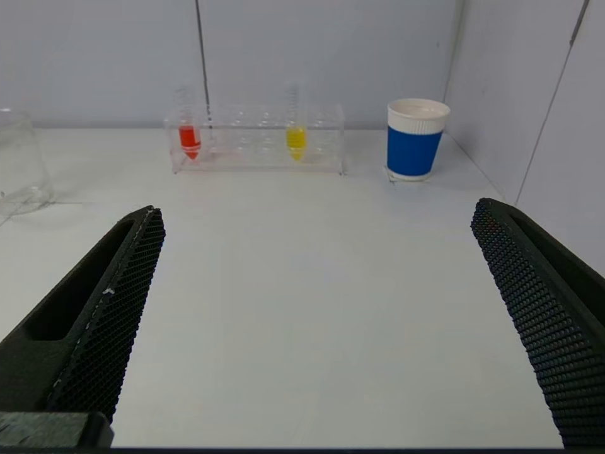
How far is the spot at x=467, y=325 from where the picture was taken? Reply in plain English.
The estimated depth of the spot at x=467, y=325 from the camera is 34cm.

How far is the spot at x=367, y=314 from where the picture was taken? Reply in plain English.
The estimated depth of the spot at x=367, y=314 from the camera is 34cm.

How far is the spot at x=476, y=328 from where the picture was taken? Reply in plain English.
The estimated depth of the spot at x=476, y=328 from the camera is 33cm.

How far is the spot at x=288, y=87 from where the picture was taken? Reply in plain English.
The estimated depth of the spot at x=288, y=87 from the camera is 69cm.

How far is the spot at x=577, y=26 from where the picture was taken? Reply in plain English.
The estimated depth of the spot at x=577, y=26 from the camera is 39cm.

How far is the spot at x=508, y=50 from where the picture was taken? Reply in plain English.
The estimated depth of the spot at x=508, y=50 from the camera is 51cm.

